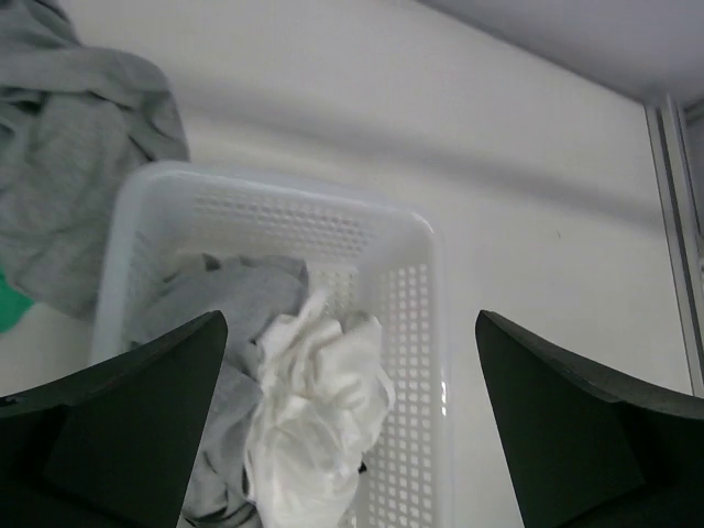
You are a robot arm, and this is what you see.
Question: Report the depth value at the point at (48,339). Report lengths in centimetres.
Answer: 34.4 cm

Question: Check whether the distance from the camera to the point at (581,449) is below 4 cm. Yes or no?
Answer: no

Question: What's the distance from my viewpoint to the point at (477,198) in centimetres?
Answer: 55.7 cm

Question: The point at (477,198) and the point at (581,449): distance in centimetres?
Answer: 50.5 cm

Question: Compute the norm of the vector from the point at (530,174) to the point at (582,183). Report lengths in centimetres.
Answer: 10.5 cm

